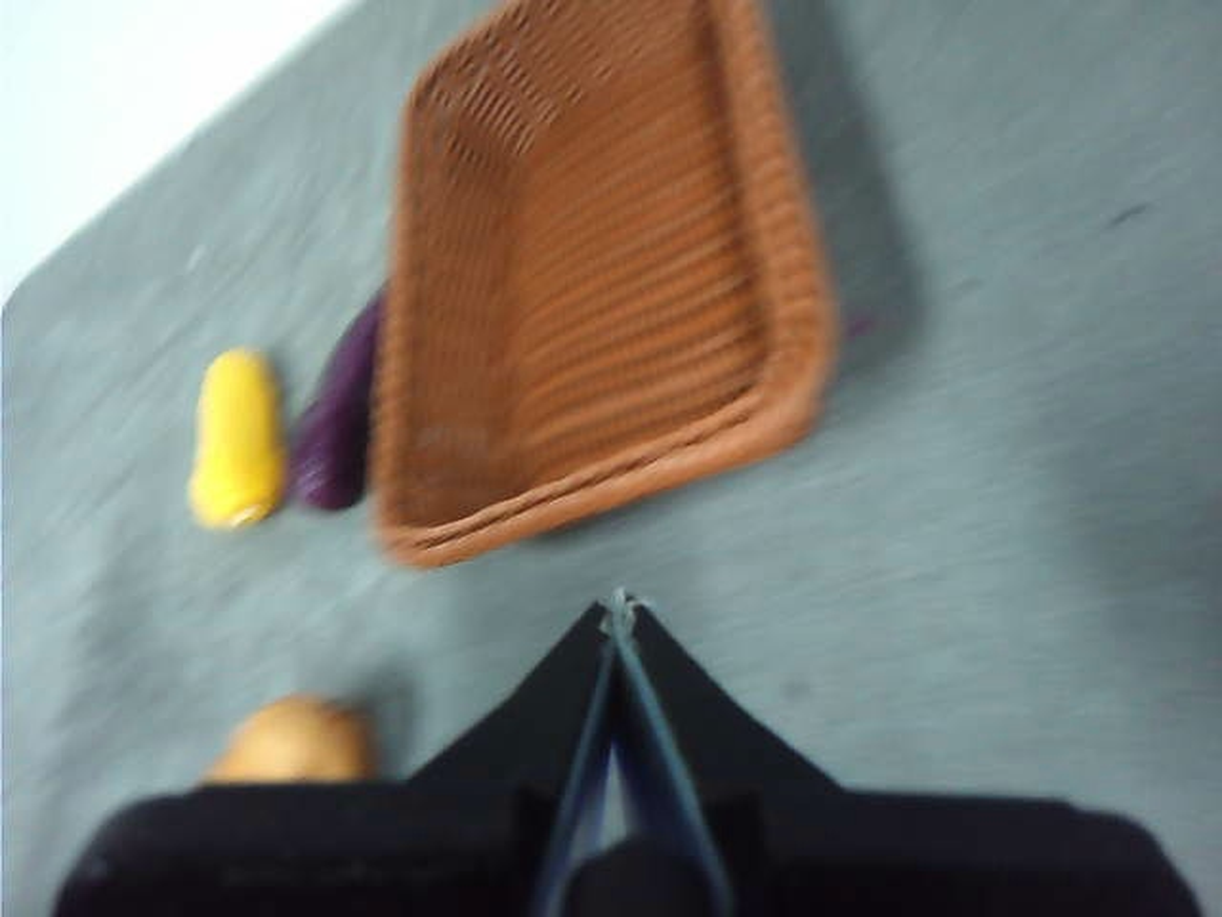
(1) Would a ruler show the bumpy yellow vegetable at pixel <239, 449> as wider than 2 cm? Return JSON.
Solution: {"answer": true}
